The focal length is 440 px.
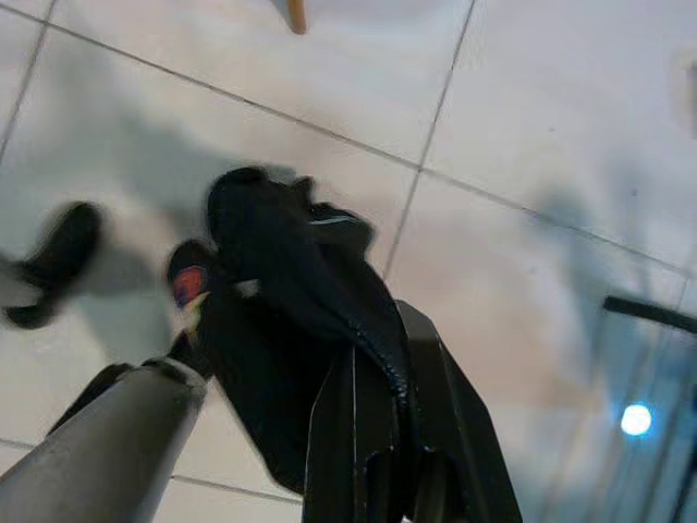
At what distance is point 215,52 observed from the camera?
0.626m

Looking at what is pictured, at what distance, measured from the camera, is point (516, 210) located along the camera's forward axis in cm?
77.0

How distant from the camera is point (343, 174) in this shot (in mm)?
678

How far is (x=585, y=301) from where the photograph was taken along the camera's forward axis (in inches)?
32.37

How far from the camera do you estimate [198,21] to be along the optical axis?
0.617 m

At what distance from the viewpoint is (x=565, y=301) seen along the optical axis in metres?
0.816

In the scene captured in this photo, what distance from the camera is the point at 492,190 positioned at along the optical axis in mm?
750

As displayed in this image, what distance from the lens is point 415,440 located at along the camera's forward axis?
0.066 meters

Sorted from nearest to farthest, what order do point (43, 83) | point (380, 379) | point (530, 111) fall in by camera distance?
point (380, 379) → point (43, 83) → point (530, 111)

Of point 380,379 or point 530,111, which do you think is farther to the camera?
point 530,111

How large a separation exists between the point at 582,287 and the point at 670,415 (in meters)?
0.318

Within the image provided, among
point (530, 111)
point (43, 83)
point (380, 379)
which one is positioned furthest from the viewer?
point (530, 111)

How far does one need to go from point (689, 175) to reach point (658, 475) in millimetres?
589

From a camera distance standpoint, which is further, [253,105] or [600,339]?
[600,339]

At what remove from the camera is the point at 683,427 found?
2.808ft

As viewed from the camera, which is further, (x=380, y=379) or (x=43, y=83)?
(x=43, y=83)

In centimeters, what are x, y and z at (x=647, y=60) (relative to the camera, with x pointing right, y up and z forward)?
(57.9, 37.6, 84.0)

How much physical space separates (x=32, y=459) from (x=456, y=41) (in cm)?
74.3

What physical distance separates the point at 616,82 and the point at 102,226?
92.4 centimetres

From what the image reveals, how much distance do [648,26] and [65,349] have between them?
114.8 cm

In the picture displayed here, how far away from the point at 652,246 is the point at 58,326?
3.353ft

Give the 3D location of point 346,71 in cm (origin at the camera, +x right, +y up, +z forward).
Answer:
(0.0, 28.0, 66.6)

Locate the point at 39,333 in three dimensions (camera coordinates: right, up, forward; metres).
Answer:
(-0.422, -0.107, 0.603)
